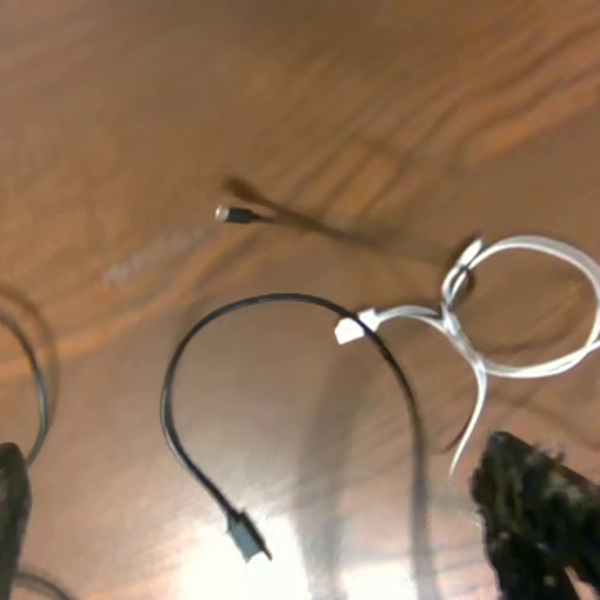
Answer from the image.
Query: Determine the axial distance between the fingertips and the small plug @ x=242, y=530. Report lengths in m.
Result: 0.211 m from the fingertips.
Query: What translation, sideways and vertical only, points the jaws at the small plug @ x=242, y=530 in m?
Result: 0.000 m right and 0.242 m down, then it's aligned.
